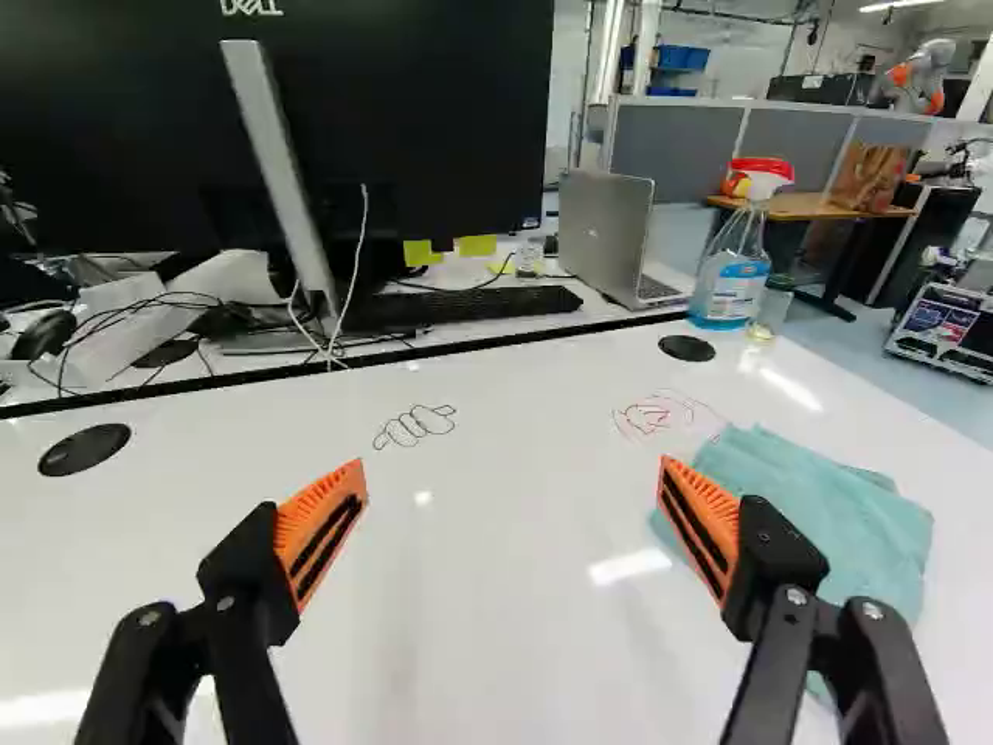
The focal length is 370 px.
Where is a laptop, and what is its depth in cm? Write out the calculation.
Location: (608, 232)
Edge pixels: (620, 176), (620, 304)
Apparent size = 304 - 176 = 128 px
Real size ~ 23.2 cm
Depth = focal length * real size / apparent size = 370 * 23.2 / 128 = 67.1 cm
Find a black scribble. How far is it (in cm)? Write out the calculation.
Location: (416, 427)
Edge pixels: (372, 441), (455, 409)
Apparent size = sqrt((455 - 372)**2 + (441 - 409)**2) = 89 px
Real size ~ 10.8 cm
Depth = focal length * real size / apparent size = 370 * 10.8 / 89 = 44.9 cm
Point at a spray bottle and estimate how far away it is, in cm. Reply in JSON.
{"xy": [733, 272], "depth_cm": 62.0}
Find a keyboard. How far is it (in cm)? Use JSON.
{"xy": [467, 309], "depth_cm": 69.3}
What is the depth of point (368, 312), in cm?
66.3
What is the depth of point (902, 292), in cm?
254.2
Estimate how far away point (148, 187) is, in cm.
48.2
